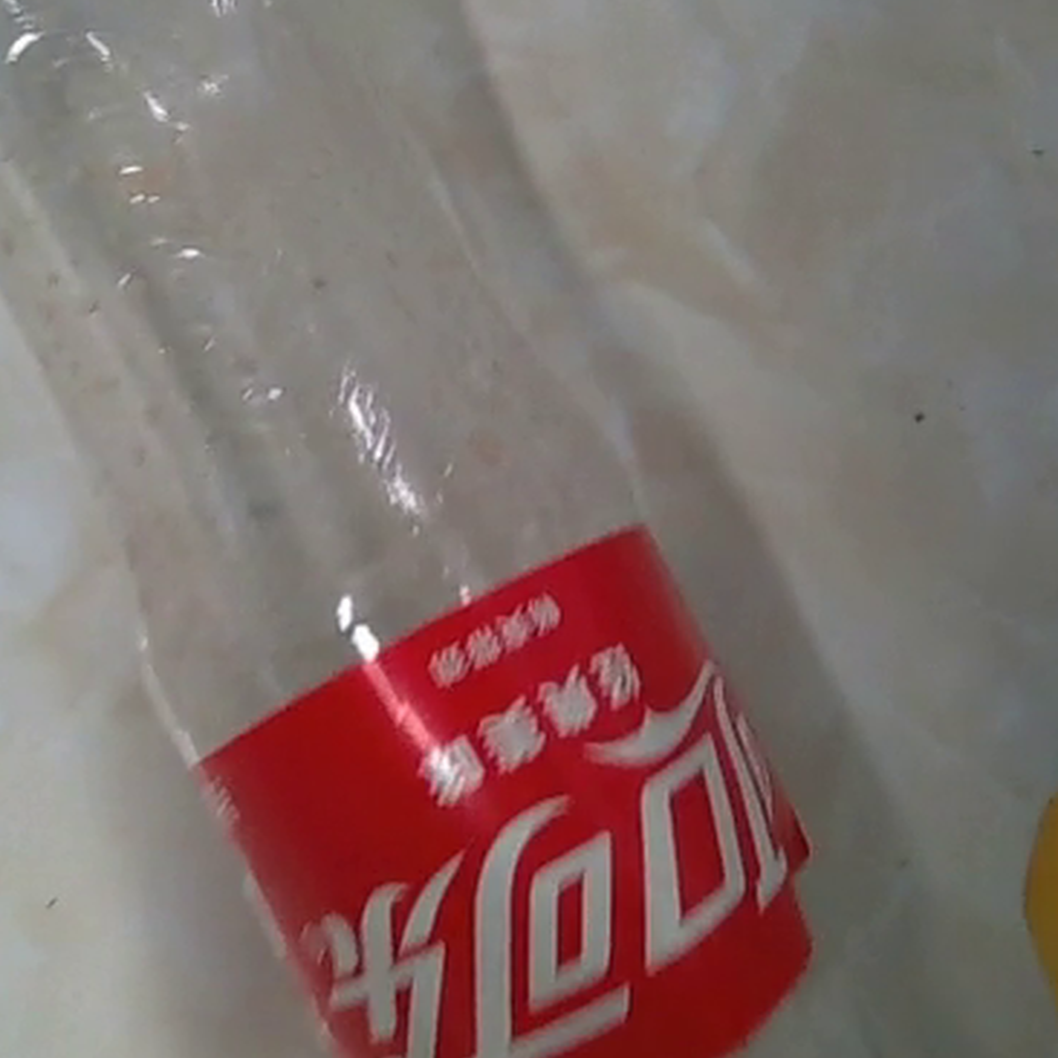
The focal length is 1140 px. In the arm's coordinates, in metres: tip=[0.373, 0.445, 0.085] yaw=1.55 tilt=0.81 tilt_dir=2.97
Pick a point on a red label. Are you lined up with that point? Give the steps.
Red label: pixel (518, 836)
Spot straight below the gripper: (463, 851)
Error right in the image ≈ 0.005 m
Error up in the image ≈ 0.001 m
Image right, in the arm's axes = (cos(yaw), sin(yaw)) = (cos(1.55), sin(1.55)) = (0.021, 1.000)
Image up, in the arm's axes = (-sin(yaw), cos(yaw)) = (-1.000, 0.021)
Move = error right × image right + error up × image up = 0.005 × (0.021, 1.000) + 0.001 × (-1.000, 0.021) = (-0.001, 0.005) m
Goal = tip + move = (0.373, 0.445) + (-0.001, 0.005) = (0.372, 0.450) m
Distance to move = √((-0.001)² + 0.005²) = 0.005 m
Lined up (within 0.02 m)? 0.005 < 0.02, so yes
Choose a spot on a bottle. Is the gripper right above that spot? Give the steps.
Bottle: pixel (449, 706)
Spot straight below the gripper: (463, 851)
Error right in the image ≈ -0.001 m
Error up in the image ≈ 0.013 m
Image right, in the arm's axes = (cos(yaw), sin(yaw)) = (cos(1.55), sin(1.55)) = (0.021, 1.000)
Image up, in the arm's axes = (-sin(yaw), cos(yaw)) = (-1.000, 0.021)
Move = error right × image right + error up × image up = -0.001 × (0.021, 1.000) + 0.013 × (-1.000, 0.021) = (-0.013, -0.001) m
Goal = tip + move = (0.373, 0.445) + (-0.013, -0.001) = (0.360, 0.444) m
Distance to move = √((-0.013)² + (-0.001)²) = 0.013 m
Lined up (within 0.02 m)? 0.013 < 0.02, so yes
